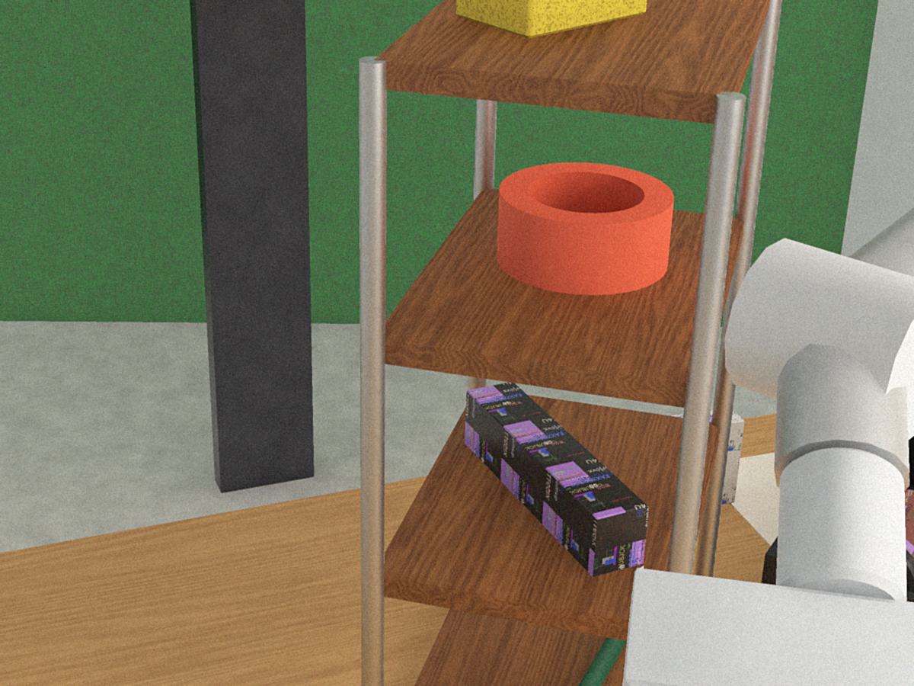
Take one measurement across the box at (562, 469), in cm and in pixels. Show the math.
True size: about 5.8 cm
Endpoints: (524, 506), (584, 448)
Size in pixels = sqrt((584 - 524)^2 + (506 - 448)^2) = 83 px
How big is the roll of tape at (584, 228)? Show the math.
True size: about 11.0 cm
Endpoints: (498, 224), (670, 233)
Size in pixels = sqrt((670 - 498)^2 + (233 - 224)^2) = 172 px
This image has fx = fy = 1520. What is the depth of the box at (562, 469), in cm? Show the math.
Distance from the camera = focal length * true size / size in pixels = 1520 * 5.8 / 83 = 106.2 cm
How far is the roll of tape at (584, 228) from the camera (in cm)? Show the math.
Distance from the camera = focal length * true size / size in pixels = 1520 * 11.0 / 172 = 97.2 cm
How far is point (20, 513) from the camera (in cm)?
297.8
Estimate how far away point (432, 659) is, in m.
1.164
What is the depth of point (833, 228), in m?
3.712
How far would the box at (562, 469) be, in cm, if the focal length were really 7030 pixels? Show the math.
Distance from the camera = focal length * true size / size in pixels = 7030 * 5.8 / 83 = 491.3 cm
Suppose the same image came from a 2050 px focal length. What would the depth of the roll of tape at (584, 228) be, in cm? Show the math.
Distance from the camera = focal length * true size / size in pixels = 2050 * 11.0 / 172 = 131.1 cm
